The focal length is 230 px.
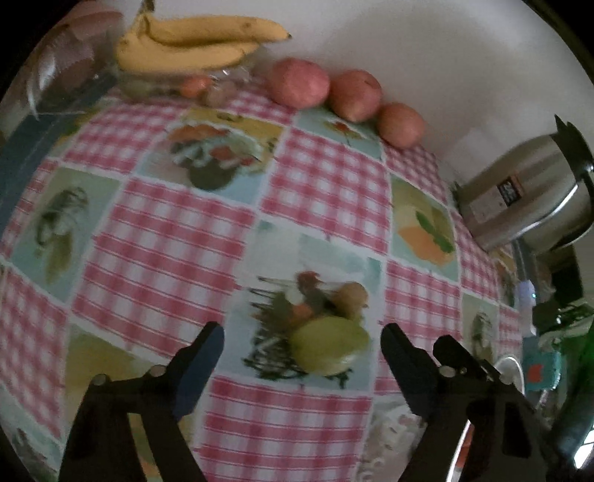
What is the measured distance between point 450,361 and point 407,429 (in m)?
0.100

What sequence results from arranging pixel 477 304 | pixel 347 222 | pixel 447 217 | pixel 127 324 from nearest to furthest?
pixel 127 324
pixel 347 222
pixel 477 304
pixel 447 217

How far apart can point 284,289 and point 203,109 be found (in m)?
0.215

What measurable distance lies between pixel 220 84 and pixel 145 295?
0.221m

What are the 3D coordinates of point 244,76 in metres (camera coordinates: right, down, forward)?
(-0.062, -0.201, 0.182)

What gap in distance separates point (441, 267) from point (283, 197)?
0.188 m

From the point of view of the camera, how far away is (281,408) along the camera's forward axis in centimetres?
13.2

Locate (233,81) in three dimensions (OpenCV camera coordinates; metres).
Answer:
(-0.072, -0.193, 0.181)

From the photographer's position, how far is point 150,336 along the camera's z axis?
4.76 inches

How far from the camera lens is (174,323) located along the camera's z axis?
5.11 inches

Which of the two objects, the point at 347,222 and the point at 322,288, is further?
the point at 347,222

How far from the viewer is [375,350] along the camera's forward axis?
6.60 inches

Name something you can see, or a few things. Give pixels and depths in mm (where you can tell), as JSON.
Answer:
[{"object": "green round fruit", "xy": [330, 347], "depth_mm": 124}, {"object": "small brown fruit", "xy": [351, 299], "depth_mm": 155}, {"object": "checked tablecloth", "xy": [327, 185], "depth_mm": 205}, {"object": "glass bowl", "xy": [149, 82]}]

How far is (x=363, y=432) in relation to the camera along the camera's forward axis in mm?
140

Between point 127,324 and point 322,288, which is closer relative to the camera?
point 127,324

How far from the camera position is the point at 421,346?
0.182 meters

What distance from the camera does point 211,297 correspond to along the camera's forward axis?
0.472ft

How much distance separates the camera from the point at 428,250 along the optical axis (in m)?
0.225
